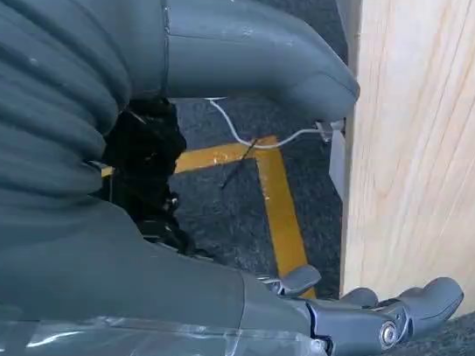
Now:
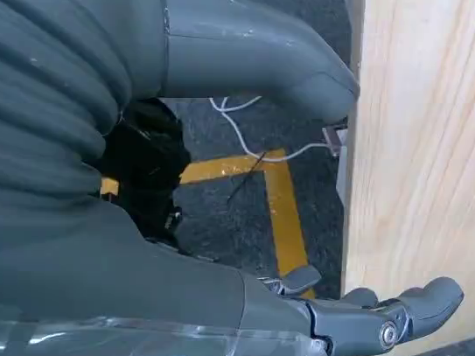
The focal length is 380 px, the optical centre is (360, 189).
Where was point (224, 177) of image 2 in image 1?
[216, 165]
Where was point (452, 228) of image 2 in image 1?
[448, 200]
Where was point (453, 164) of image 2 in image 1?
[449, 134]
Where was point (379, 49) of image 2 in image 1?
[378, 16]
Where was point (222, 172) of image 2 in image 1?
[214, 161]
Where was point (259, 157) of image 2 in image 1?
[250, 145]
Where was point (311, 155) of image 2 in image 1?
[303, 141]
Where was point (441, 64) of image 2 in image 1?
[437, 31]
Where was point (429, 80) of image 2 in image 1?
[426, 47]
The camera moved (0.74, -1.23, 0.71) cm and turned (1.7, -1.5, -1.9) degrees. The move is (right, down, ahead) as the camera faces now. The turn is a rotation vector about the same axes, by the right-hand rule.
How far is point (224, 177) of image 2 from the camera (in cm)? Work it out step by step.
Match in image 1: (216, 165)
Lens distortion: small
With the camera's turn undone = (216, 165) rotated by (-1.7, 1.5, 1.9) degrees = (228, 172)
Disparity in y = 172 − 177 = -5 px, too small to triangulate
Depth by eye ≈ 92.4 cm
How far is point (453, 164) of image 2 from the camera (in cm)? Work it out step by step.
Match in image 1: (449, 134)
Lens distortion: small
With the camera's turn undone = (449, 134) rotated by (-1.7, 1.5, 1.9) degrees = (461, 148)
Disparity in y = 148 − 164 = -16 px
Pixels from centre = 148 − 189 = -41 px
Depth = (focal length × move down − pixels from centre × move ahead) / disparity = (380 × (-1.23) − (-41) × 0.71) / (-16) = (-467.4 − (-29.11)) / (-16) = -438.29 / (-16) = 27.4 cm
